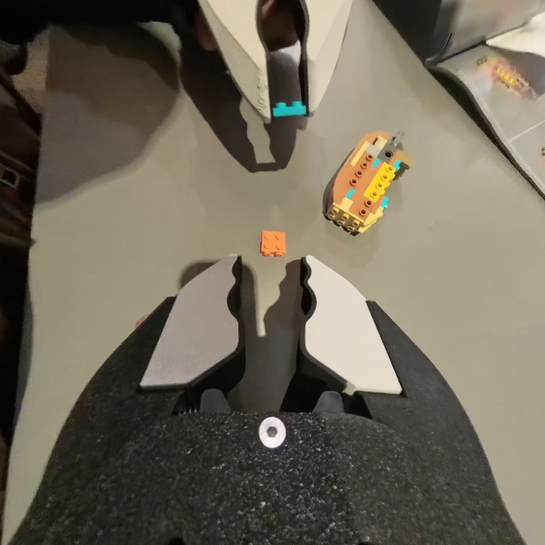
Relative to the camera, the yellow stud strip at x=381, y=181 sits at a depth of 0.16 meters.
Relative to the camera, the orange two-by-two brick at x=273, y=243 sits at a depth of 0.16 meters.
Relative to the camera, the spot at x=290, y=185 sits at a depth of 0.17 meters.
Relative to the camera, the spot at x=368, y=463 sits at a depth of 0.05 meters.
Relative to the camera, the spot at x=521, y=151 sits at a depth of 0.19 meters.
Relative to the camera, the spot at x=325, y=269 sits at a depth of 0.11 meters.
